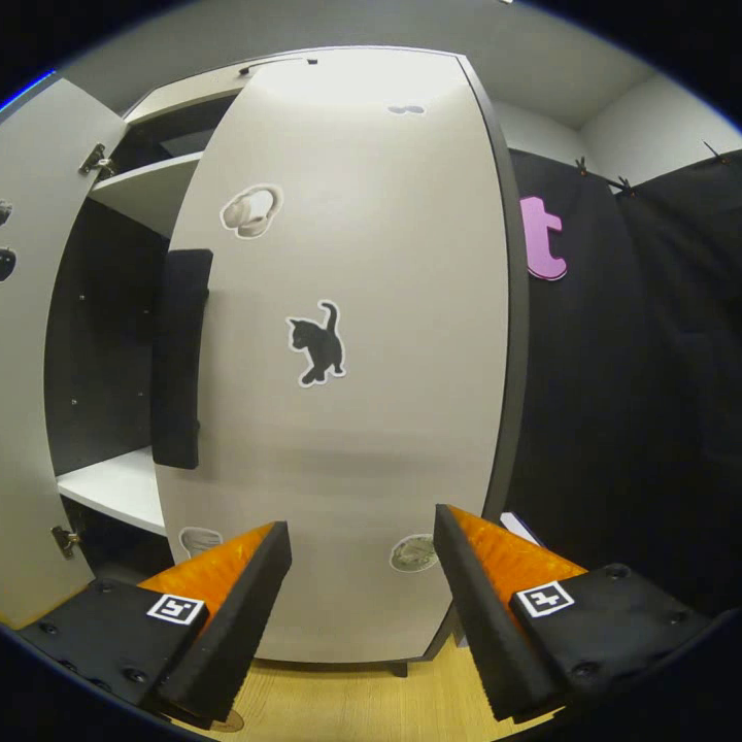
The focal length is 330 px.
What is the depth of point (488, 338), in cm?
22.7
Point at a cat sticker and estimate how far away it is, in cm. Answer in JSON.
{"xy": [315, 338], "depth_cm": 22.5}
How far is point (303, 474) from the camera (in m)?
0.23
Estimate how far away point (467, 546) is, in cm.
10.5
